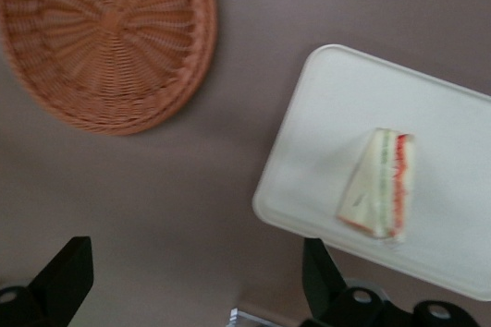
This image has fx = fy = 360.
### How far in front of the tool tip does the tray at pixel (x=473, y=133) sit along the tool axis, ignoring sideways offset? (in centimetres)
29.6 cm

### Looking at this frame, should the TCP go left to align with the tray? Answer yes or no.
No

